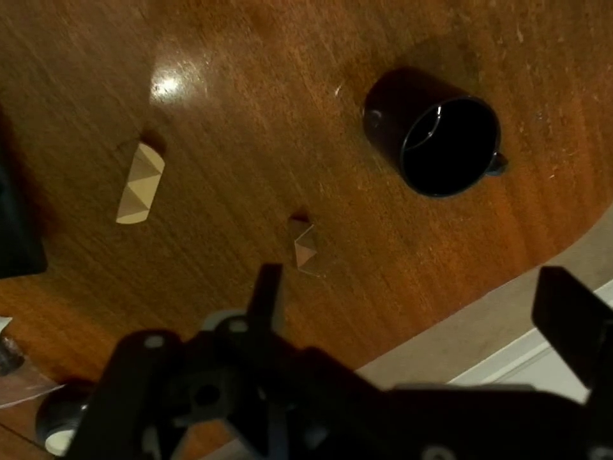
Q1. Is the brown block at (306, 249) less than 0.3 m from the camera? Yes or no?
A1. No.

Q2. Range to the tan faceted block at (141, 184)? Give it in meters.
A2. About 0.386 m.

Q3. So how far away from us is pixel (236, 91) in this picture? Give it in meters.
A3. About 0.388 m.

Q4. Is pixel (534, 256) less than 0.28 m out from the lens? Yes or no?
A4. No.

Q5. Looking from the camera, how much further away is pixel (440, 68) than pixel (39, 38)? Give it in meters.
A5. About 0.076 m.

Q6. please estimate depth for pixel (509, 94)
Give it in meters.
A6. About 0.444 m.

